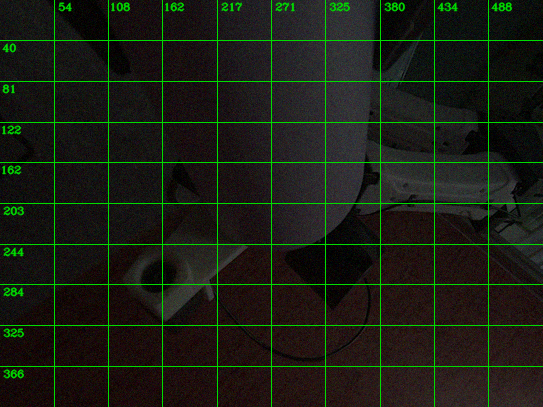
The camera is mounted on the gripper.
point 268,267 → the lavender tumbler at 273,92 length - 59.7 centimetres
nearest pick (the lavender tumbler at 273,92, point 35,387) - the lavender tumbler at 273,92
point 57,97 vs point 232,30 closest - point 232,30
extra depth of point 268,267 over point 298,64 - 58.0 centimetres
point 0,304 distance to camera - 47.6 centimetres
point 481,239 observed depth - 68.3 centimetres
